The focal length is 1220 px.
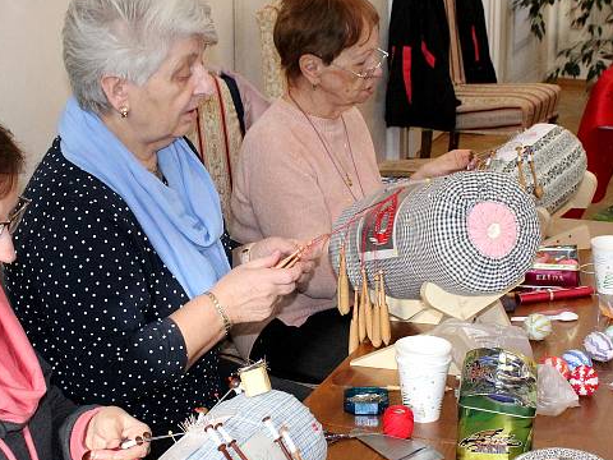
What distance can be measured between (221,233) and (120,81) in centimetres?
42

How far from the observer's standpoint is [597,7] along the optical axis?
26.2 ft

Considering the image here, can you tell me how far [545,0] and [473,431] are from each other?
5.64 meters

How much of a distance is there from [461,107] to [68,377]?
11.7 feet

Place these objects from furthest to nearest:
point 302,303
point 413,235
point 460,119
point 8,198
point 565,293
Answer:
point 460,119
point 302,303
point 565,293
point 413,235
point 8,198

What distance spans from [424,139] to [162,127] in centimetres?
363

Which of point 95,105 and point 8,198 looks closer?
point 8,198

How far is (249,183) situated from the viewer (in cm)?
290

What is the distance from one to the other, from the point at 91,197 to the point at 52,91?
1.19 m

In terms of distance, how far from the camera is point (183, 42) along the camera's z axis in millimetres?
2256

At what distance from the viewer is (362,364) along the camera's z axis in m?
2.08

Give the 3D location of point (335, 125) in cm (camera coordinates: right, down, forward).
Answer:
(7, -26, 309)

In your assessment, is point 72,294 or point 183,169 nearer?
point 72,294

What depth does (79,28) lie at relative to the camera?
7.25 ft

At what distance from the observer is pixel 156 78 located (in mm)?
2239

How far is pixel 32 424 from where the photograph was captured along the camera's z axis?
1768 millimetres

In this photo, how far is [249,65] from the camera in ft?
14.7

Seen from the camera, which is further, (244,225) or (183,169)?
(244,225)

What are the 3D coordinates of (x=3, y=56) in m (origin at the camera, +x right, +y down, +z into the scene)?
(-0.75, -0.43, 3.00)

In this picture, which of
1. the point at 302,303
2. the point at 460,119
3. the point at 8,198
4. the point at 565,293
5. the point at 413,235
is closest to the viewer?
the point at 8,198

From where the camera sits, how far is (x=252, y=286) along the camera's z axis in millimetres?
2119

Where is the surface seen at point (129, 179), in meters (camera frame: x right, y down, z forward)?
(-0.33, -0.09, 2.23)

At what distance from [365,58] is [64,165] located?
111cm
